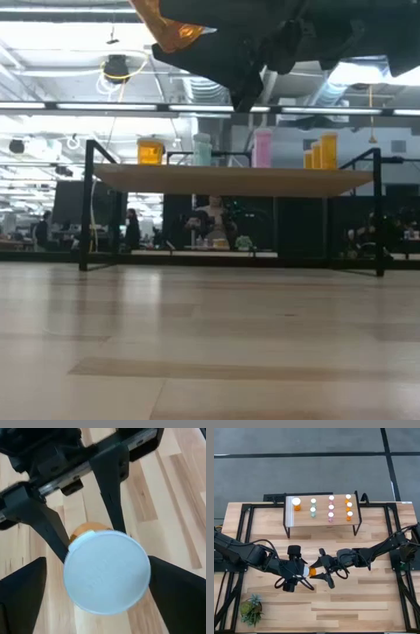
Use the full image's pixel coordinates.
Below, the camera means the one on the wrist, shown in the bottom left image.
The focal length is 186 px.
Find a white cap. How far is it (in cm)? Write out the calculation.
Pixel: (106, 571)
Opposite edges: (64, 560), (149, 580)
Apparent size = √((149 − 64)² + (580 − 560)²) = 87 px
Physical size ≈ 4.4 cm
Distance = focal length × physical size ÷ apparent size = 186 × 4.4 ÷ 87 = 9.4 cm
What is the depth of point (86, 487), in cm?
40.3
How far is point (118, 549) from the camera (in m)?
0.090
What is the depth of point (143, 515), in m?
0.355
